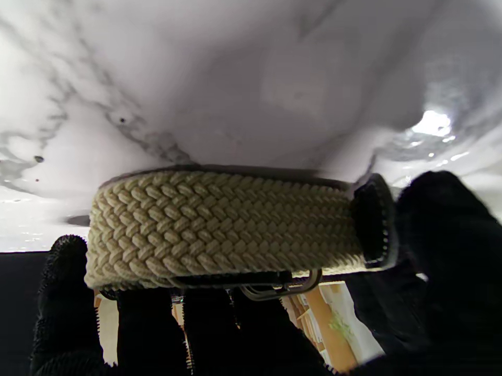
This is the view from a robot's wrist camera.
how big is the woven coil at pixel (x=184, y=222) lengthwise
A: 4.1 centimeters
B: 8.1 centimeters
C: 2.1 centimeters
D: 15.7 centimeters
B
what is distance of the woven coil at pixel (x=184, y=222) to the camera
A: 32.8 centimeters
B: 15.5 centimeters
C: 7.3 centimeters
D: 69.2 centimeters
C
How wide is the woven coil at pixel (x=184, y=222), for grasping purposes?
2.6 centimeters
